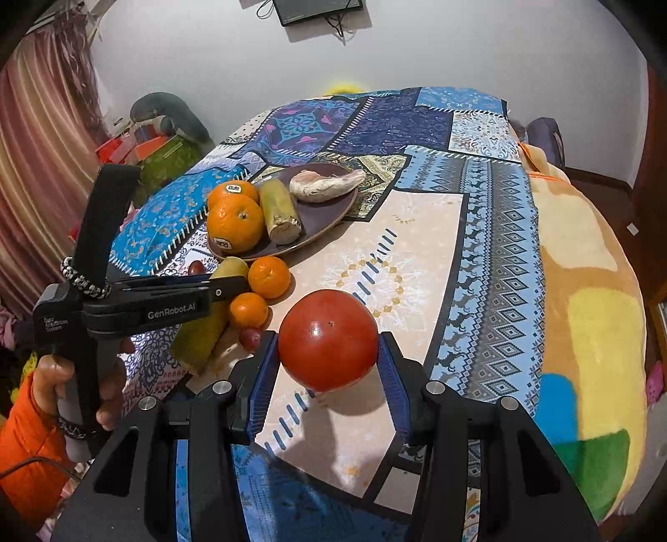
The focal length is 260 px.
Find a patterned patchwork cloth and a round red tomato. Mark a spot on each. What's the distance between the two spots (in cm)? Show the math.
Patterned patchwork cloth: at (438, 245), depth: about 21.6 cm
Round red tomato: at (327, 335), depth: about 10.2 cm
Offset across the image: about 11.3 cm
Depth offset = 21.6 - 10.2 = 11.4 cm
Straight-line distance = sqrt(offset across the image^2 + depth offset^2) = sqrt(11.3^2 + 11.4^2) = 16.1 cm
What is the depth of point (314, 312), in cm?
10.8
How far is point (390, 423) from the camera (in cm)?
13.7
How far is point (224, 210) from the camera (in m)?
0.238
